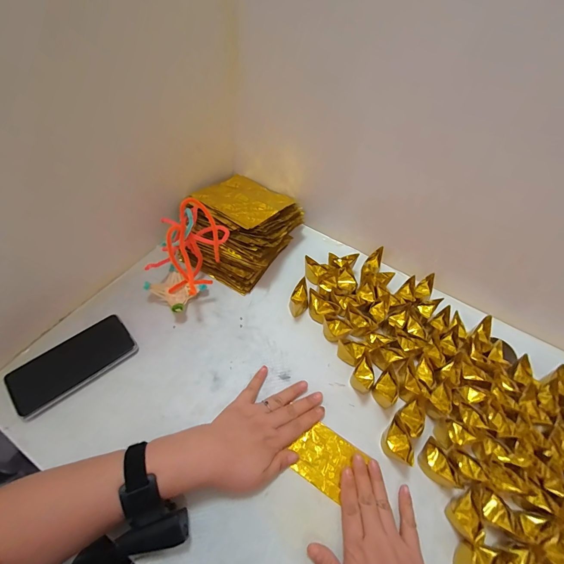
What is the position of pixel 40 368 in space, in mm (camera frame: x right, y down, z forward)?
(-338, 121, 449)

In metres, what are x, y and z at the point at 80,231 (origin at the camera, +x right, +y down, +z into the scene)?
(-0.274, -0.068, 0.436)

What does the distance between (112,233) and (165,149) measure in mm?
150

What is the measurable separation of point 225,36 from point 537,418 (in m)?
0.704

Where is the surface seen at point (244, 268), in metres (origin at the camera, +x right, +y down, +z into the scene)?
(-0.064, -0.024, 0.552)

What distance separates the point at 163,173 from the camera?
1.628 ft

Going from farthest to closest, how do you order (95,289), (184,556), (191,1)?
(95,289)
(191,1)
(184,556)

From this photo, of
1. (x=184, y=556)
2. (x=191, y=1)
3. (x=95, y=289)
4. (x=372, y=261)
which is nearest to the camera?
(x=184, y=556)

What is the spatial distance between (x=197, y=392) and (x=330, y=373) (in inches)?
7.74

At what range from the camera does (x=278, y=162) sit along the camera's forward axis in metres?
0.646

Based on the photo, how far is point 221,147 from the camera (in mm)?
585

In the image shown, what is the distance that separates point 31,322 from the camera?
46.1 cm

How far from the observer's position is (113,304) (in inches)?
20.73

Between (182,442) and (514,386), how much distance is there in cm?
46.2

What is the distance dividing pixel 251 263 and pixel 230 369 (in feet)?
0.569

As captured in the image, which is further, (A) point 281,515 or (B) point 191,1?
(B) point 191,1

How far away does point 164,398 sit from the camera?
450 mm

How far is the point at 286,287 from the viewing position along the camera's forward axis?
571 mm

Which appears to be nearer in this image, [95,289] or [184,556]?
[184,556]

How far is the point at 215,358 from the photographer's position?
490mm

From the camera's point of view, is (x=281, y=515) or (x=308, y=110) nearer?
(x=281, y=515)

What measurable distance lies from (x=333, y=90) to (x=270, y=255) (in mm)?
347

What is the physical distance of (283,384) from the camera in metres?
0.475
